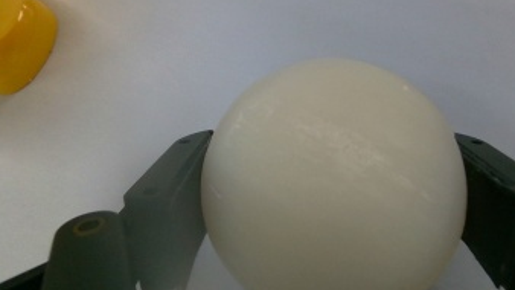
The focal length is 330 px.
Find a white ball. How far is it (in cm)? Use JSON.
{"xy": [335, 188], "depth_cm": 6.5}
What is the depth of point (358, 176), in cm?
6.5
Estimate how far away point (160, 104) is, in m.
0.150
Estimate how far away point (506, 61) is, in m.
0.144
